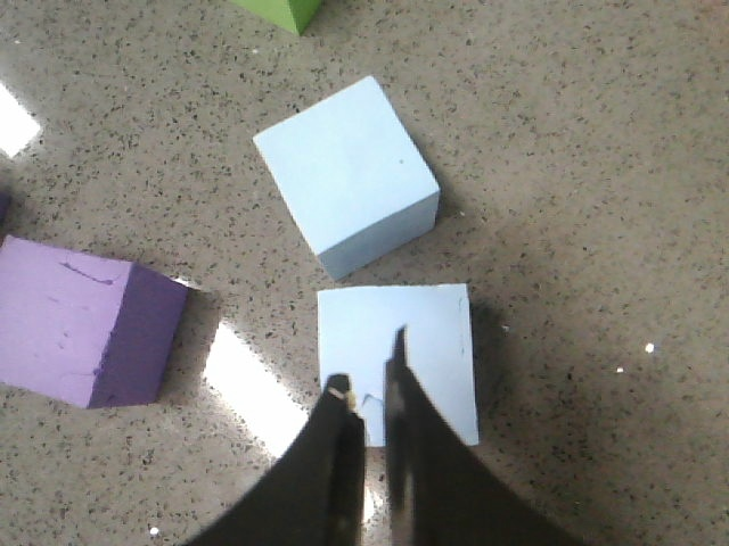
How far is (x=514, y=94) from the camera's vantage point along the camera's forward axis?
0.972 feet

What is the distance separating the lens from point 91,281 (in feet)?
0.75

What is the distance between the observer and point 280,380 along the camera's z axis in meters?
0.27

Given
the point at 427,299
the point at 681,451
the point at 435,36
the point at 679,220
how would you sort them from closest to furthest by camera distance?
the point at 427,299, the point at 681,451, the point at 679,220, the point at 435,36

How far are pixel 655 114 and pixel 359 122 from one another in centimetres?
16.2

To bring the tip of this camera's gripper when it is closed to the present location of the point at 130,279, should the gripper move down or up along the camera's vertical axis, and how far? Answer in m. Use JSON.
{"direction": "up", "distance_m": 0.024}

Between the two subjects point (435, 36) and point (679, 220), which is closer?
point (679, 220)

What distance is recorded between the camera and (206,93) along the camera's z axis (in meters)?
0.31

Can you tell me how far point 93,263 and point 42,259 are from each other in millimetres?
21

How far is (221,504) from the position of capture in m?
0.26

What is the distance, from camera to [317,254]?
0.22 meters

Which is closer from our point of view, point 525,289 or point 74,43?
point 525,289

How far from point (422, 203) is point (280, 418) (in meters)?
0.12

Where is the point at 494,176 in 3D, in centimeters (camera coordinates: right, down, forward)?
(6.9, -4.3, 28.8)

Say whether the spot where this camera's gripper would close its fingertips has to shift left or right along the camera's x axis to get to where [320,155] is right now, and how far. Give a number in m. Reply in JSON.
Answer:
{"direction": "left", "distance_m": 0.020}

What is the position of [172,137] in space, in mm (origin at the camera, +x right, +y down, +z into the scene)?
(-102, -66, 304)

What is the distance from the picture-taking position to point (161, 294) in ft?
0.85

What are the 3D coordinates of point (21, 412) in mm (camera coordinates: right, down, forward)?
(-167, 75, 277)

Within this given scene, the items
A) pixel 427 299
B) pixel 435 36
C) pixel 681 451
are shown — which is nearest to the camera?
pixel 427 299

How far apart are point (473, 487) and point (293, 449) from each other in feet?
0.09

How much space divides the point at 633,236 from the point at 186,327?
0.23 metres

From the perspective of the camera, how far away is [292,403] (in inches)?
10.67

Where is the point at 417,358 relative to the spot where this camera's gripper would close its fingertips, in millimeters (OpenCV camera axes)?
(18, 6, 96)

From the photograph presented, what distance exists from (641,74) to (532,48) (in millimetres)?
57

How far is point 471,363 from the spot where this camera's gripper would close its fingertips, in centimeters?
10.2

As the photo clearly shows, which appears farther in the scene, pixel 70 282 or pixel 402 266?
pixel 402 266

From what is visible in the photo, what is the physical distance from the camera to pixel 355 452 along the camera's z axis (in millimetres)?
101
